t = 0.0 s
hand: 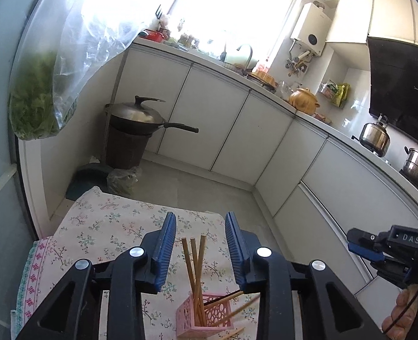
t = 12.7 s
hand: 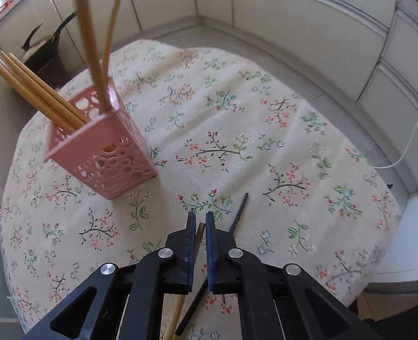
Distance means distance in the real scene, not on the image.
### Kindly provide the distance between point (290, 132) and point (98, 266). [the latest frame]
About 0.280 m.

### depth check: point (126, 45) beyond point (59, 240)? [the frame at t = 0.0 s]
Nope.

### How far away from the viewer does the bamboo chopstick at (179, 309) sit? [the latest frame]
About 0.134 m from the camera.

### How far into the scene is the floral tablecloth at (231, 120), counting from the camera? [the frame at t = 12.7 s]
It's 0.229 m away.

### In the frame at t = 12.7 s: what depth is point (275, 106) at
It's about 0.237 m away.

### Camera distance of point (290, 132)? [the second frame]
Approximately 0.215 m.

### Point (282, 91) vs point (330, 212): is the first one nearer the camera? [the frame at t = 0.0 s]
Nope.

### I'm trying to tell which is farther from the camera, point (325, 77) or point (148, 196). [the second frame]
Point (325, 77) sits farther back.

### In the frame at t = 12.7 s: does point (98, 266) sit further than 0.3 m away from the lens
Nope.

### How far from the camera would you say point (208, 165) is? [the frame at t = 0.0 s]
1.362 m or so.

